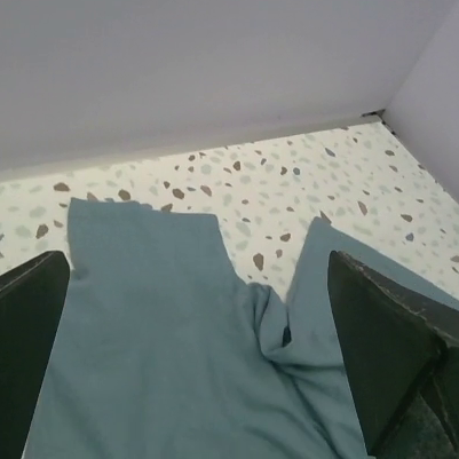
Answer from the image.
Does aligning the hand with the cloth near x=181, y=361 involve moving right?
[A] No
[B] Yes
A
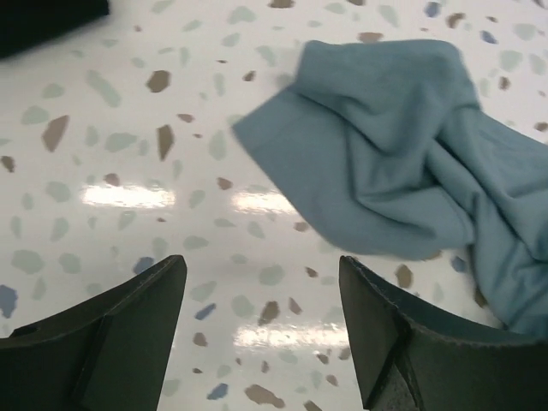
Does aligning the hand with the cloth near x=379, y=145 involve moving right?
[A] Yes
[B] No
A
